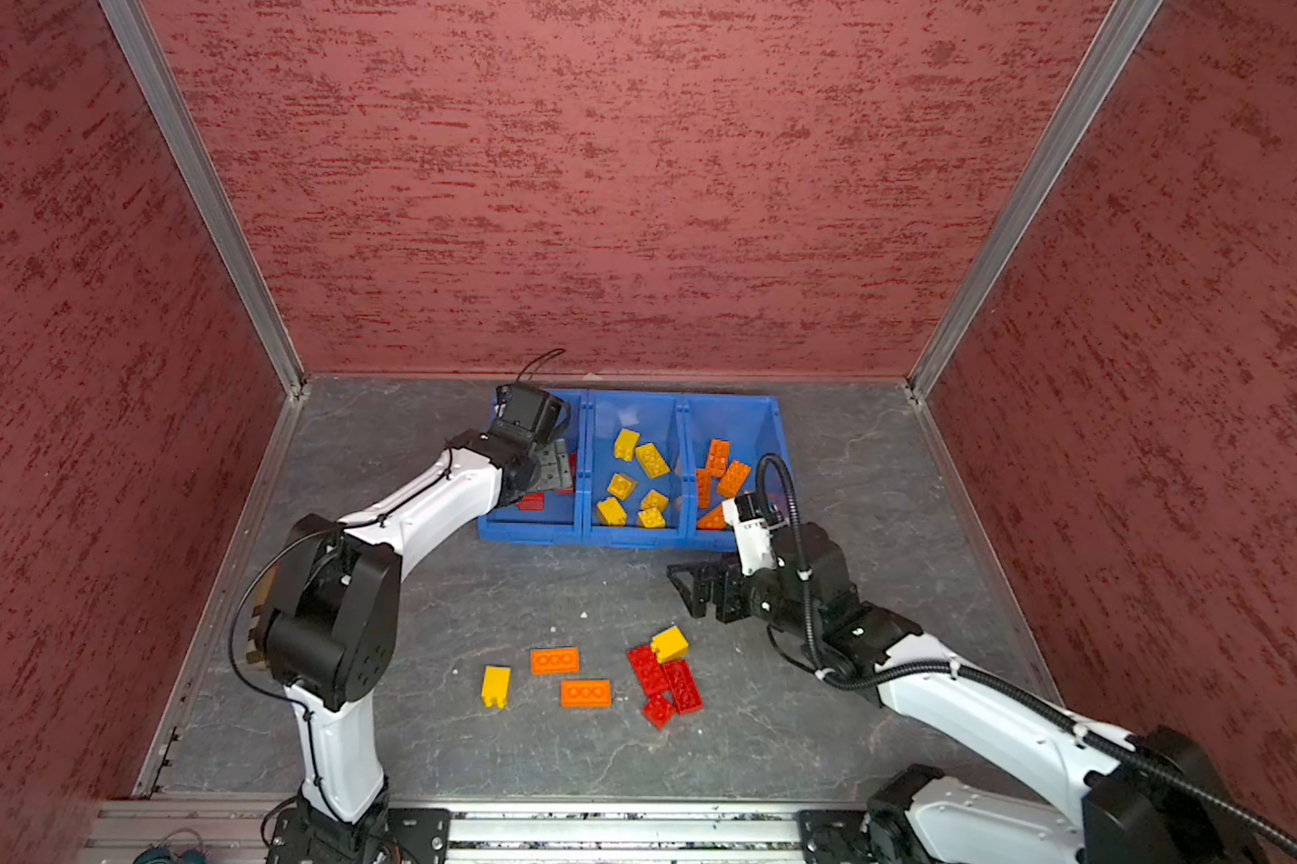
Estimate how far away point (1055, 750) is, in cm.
46.4
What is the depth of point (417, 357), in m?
1.242
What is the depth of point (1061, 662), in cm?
92.6
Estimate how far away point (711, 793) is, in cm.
80.2
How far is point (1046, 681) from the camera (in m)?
0.936
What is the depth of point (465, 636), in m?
0.926
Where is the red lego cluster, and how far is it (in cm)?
(668, 687), 86.3 cm
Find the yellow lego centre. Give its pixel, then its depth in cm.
(670, 644), 89.1 cm
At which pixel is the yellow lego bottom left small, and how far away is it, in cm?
(496, 682), 85.9 cm
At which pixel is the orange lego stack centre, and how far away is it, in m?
(573, 693), 0.868 m
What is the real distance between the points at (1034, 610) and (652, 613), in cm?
57.8
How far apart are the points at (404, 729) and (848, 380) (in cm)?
96.6
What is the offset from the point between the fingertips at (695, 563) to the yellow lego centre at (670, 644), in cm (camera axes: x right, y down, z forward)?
-2.8, 11.8, 3.7
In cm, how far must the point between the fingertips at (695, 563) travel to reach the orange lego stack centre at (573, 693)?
23.7
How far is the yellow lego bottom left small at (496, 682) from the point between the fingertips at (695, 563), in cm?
30.3
